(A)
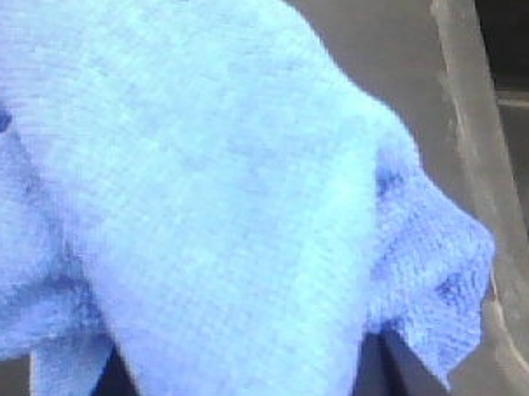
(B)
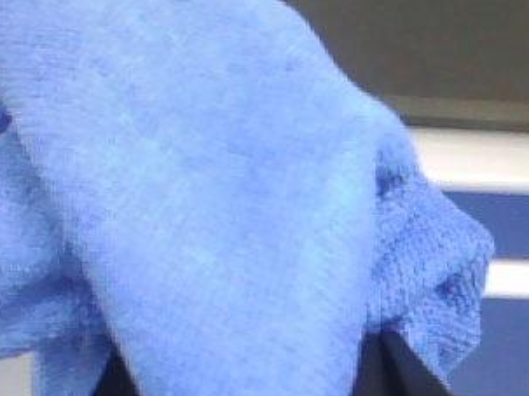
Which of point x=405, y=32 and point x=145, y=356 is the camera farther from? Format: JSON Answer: {"value": "point x=405, y=32"}
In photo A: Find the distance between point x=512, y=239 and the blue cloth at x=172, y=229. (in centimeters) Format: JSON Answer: {"value_cm": 33}
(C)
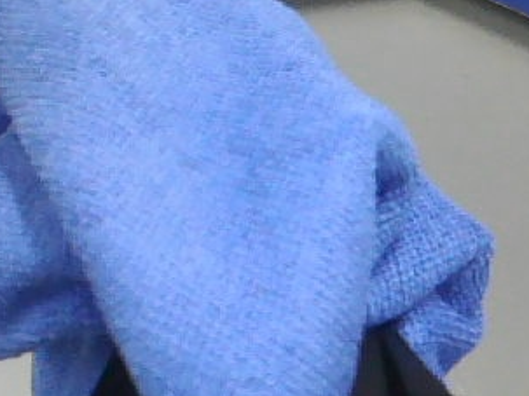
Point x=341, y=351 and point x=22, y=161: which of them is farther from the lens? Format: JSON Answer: {"value": "point x=22, y=161"}
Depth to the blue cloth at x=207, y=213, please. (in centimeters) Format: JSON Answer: {"value_cm": 10}
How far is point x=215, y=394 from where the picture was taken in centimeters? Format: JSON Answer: {"value_cm": 9}
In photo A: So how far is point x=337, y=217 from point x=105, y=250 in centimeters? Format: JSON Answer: {"value_cm": 3}
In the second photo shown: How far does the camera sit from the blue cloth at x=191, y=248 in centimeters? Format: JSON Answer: {"value_cm": 10}
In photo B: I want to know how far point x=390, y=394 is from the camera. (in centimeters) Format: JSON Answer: {"value_cm": 10}
